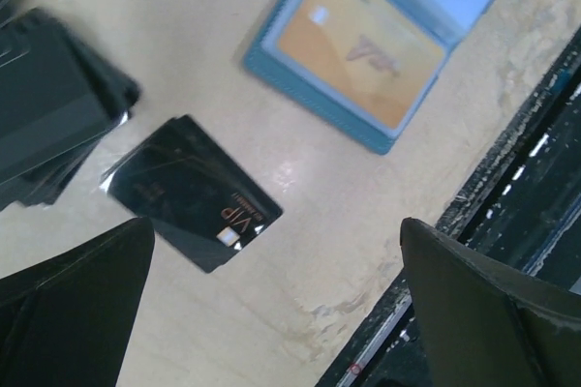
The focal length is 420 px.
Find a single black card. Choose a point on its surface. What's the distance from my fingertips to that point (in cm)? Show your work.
Where the fingertips would meet: at (274, 226), depth ≈ 14.8 cm
Single black card: at (191, 189), depth ≈ 23.9 cm
Forward = object depth − fingertip depth = 23.9 − 14.8 = 9.1 cm
Right of the fingertips ≈ -5.3 cm
Down from the fingertips ≈ -0.7 cm
Distance = √(forward² + right² + down²) = √(9.1² + (-5.3)² + (-0.7)²) = 10.6 cm
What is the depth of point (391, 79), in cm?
23.4
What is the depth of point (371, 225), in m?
0.278
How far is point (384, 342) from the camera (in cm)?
31.5
